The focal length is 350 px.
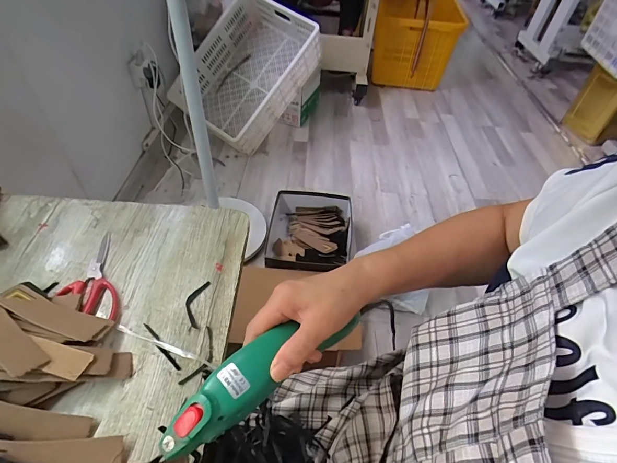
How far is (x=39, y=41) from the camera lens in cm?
130.0

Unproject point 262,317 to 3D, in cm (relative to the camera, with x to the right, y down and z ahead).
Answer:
(-4.1, 7.7, 31.6)

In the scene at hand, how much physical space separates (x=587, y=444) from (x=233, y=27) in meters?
2.076

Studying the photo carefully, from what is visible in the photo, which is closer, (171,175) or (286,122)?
(171,175)

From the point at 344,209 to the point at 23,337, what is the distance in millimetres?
1076

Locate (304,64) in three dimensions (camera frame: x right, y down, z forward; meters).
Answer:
(-0.020, -0.802, 1.699)

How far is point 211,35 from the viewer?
1.806 m

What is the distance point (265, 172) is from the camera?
1.665m

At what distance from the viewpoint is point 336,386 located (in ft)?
1.453

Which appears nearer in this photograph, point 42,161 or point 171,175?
point 42,161

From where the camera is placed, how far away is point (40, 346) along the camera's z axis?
1.346 feet

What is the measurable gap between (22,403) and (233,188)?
49.16 inches

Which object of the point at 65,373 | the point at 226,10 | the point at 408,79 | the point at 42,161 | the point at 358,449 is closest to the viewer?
the point at 358,449

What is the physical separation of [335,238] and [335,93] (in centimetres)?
126.2

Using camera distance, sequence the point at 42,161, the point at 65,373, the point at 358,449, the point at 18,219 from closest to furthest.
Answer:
the point at 358,449 < the point at 65,373 < the point at 18,219 < the point at 42,161

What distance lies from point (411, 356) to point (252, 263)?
3.079 feet

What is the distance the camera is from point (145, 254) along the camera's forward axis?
569 mm

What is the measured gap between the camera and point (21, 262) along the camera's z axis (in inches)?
21.62

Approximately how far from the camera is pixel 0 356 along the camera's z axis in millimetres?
383

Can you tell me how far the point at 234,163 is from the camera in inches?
66.22

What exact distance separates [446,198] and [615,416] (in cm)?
151.2

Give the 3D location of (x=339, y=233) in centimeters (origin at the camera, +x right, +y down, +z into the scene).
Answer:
(11.4, 0.7, 128.7)

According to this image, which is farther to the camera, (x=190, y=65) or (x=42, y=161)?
(x=42, y=161)
